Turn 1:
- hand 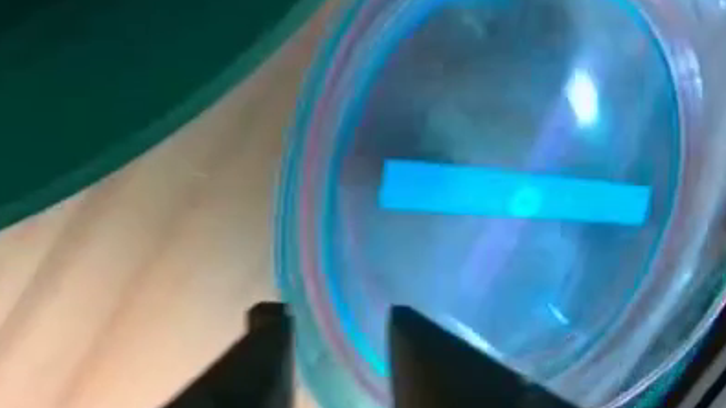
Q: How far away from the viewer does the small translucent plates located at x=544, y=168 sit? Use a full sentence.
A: From the viewpoint of this photo, the small translucent plates located at x=544, y=168 is 16.9 centimetres away.
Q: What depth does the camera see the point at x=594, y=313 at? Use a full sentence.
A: The z-distance from the camera to the point at x=594, y=313 is 18.6 centimetres.
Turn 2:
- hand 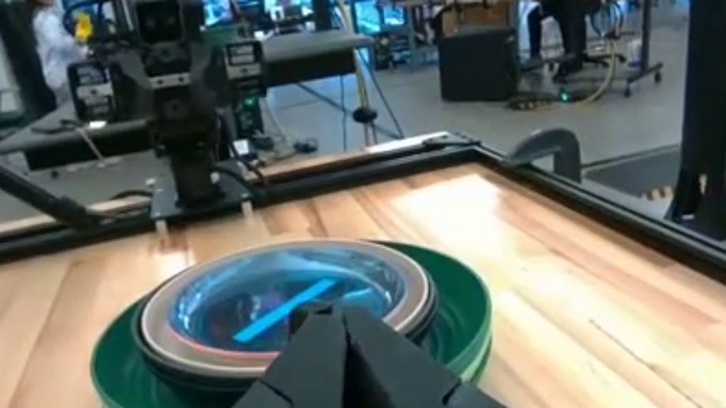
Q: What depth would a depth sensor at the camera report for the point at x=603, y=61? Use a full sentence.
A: From the lens, the point at x=603, y=61 is about 489.2 centimetres away.
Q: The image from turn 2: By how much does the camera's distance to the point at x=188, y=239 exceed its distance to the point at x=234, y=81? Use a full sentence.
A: Depth-wise, the point at x=188, y=239 exceeds the point at x=234, y=81 by 10.3 centimetres.
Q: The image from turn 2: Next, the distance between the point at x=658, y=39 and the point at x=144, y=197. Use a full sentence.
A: The direct distance between the point at x=658, y=39 and the point at x=144, y=197 works out to 565.6 centimetres.
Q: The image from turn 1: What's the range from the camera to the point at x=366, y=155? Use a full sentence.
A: Along the camera's viewing axis, the point at x=366, y=155 is 14.6 centimetres out.
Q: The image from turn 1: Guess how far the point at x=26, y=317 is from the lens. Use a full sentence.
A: The point at x=26, y=317 has a depth from the camera of 13.4 centimetres.
